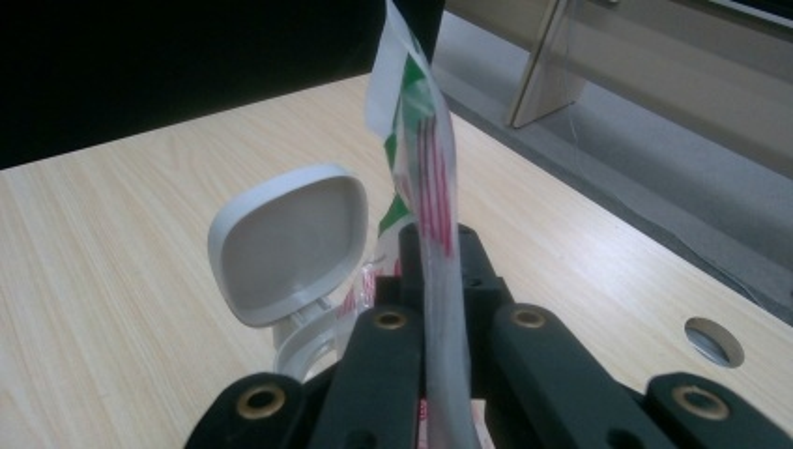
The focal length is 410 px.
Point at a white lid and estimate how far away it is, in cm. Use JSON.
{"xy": [287, 231], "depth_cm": 17.2}
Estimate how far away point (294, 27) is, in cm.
83.4
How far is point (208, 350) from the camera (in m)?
0.291
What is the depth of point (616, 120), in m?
2.049
